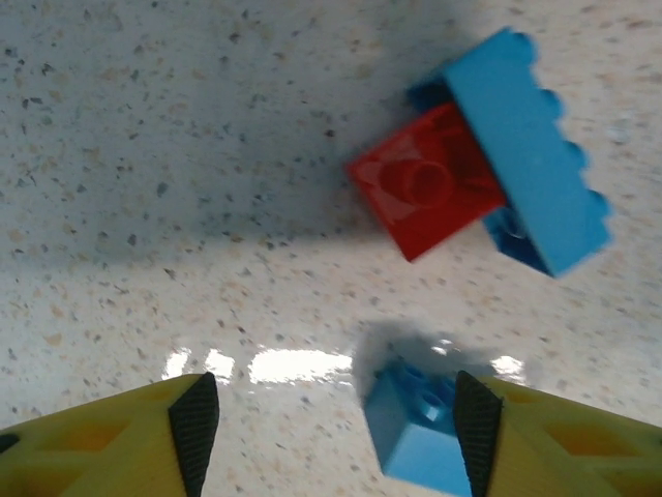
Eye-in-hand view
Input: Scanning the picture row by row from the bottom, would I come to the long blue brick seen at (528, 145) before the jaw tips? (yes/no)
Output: No.
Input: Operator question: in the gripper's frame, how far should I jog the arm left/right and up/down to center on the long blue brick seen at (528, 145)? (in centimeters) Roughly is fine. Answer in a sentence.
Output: The alignment correction needed for the long blue brick seen at (528, 145) in the gripper's frame is 5 cm right and 5 cm up.
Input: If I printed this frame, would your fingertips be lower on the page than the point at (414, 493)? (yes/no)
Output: No.
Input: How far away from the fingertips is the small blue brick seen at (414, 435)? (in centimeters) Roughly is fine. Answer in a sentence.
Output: The separation between the fingertips and the small blue brick seen at (414, 435) measures 4 cm.
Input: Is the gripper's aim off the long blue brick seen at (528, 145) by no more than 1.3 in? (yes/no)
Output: No.
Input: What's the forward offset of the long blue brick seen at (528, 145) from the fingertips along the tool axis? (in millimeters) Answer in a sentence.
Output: The fingertips would draw level with the long blue brick seen at (528, 145) after a forward move of 34 mm.
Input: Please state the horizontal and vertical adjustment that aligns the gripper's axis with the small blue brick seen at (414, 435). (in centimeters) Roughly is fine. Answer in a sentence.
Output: The alignment correction needed for the small blue brick seen at (414, 435) in the tool frame is 2 cm right and 3 cm down.
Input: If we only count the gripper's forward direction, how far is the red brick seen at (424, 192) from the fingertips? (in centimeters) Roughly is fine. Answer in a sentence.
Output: Depth-wise, along the approach, the red brick seen at (424, 192) lies in front of the fingers by 4 cm.
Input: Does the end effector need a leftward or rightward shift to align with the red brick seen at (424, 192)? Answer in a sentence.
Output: Measured against the claw, the red brick seen at (424, 192) lies right.
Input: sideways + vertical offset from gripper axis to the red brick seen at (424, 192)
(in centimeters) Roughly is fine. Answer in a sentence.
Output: In the end effector's frame, pointing the fingers straight at the red brick seen at (424, 192) calls for a shift of 2 cm right and 4 cm up.
